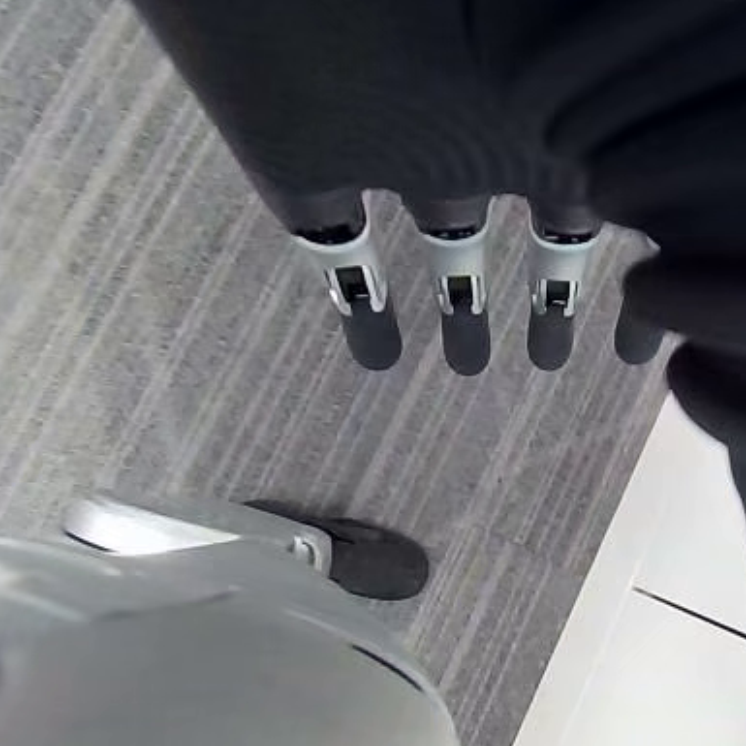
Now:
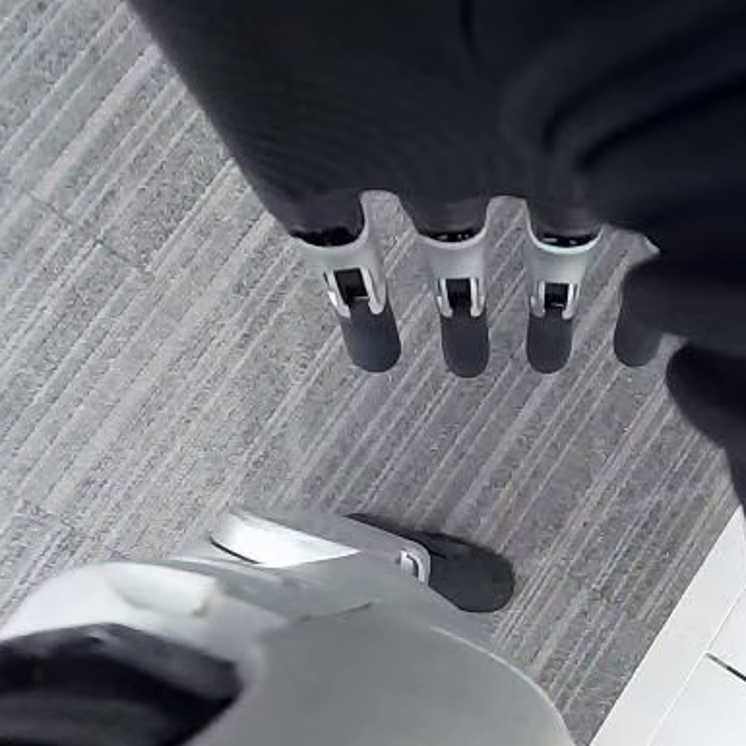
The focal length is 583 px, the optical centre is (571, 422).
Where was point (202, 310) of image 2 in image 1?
[36, 297]
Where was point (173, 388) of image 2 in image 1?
[15, 389]
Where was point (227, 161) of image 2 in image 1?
[42, 128]
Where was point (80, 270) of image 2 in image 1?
out of view
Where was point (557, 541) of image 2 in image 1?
[473, 501]
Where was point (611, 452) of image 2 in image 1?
[515, 404]
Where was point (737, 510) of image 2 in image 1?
[648, 447]
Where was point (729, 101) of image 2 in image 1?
on the gripper
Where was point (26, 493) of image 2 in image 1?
out of view
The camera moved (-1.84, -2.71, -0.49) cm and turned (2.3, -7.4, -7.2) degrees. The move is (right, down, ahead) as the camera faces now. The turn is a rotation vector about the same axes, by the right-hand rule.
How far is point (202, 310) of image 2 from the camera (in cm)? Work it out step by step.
Same point in image 1: (36, 297)
Lens distortion: small
Without the rotation = (36, 297) rotated by (-2.3, 7.4, 7.2) degrees = (180, 278)
Disparity in y = 278 - 310 = -32 px
Pixels from centre = 278 - 422 = -144 px
Depth = (focal length · move down - pixels from centre · move ahead) / disparity = (583 · (-2.71) - (-144) · (-0.49)) / (-32) = (-1579.93 - 70.56) / (-32) = -1650.49 / (-32) = 51.6 cm
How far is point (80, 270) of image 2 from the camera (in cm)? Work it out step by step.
Same point in image 1: out of view, so can't triangulate
Depth ≈ 48.3 cm
